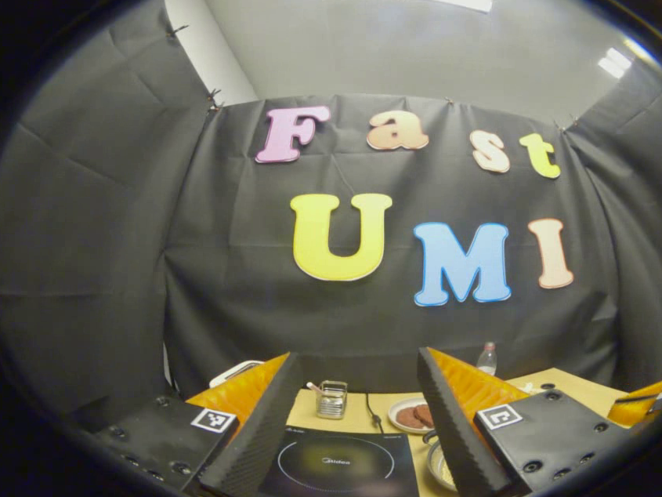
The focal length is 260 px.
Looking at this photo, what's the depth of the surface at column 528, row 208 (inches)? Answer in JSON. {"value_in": 30.5}
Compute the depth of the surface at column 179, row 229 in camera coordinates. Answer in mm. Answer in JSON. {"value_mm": 877}
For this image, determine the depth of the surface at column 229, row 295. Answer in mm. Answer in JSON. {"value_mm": 819}
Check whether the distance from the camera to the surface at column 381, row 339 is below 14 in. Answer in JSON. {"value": false}
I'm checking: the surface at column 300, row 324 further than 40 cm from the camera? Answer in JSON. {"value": true}
